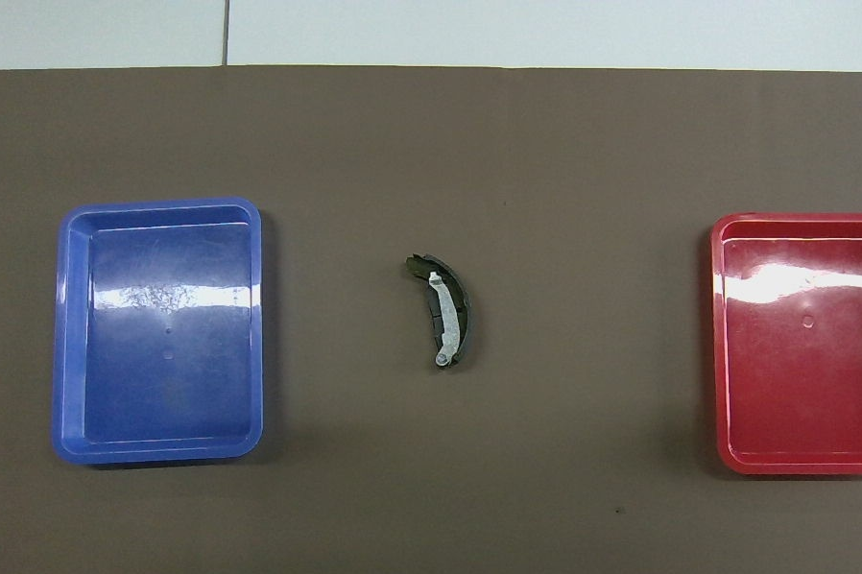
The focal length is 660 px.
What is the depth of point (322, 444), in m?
0.847
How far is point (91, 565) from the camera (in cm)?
81.8
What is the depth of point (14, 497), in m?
0.838
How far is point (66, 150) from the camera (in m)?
0.889
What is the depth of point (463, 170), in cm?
88.7
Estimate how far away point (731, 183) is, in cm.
88.4
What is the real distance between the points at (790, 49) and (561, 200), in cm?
38.5
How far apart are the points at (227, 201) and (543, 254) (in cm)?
42.0
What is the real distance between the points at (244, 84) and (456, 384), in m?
0.499
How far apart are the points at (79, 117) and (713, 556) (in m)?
1.024
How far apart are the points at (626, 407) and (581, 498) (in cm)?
13.0
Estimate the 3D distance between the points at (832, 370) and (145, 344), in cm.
88.9
